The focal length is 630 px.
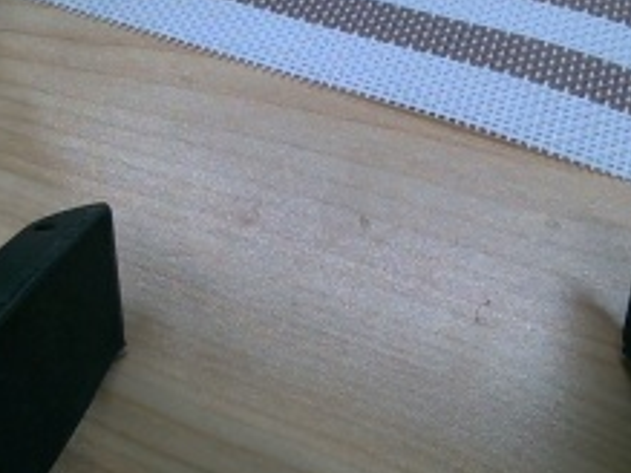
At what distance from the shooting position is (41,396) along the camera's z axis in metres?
0.07

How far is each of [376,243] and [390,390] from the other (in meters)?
0.03

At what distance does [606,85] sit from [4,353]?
0.12 metres

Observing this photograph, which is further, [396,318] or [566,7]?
[566,7]

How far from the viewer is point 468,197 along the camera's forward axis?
113 mm

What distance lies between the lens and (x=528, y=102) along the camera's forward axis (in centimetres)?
12.1

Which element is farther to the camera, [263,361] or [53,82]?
[53,82]

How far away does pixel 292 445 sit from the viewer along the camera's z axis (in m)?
0.10

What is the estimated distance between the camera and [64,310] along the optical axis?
0.07 meters

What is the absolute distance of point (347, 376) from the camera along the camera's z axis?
0.10 metres

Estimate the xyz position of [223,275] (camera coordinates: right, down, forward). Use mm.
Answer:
(-16, 7, 107)

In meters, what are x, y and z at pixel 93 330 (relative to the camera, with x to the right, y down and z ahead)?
(-0.029, 0.012, 0.081)

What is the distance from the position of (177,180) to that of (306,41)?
0.04 meters

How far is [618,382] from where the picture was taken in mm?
99

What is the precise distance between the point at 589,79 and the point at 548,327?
5.3cm

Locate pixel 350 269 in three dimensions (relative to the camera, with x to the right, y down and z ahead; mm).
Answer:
(6, 6, 107)

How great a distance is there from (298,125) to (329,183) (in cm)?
1.4

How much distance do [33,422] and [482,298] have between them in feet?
0.23

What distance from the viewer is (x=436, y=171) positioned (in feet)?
0.38

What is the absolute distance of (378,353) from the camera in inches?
3.98
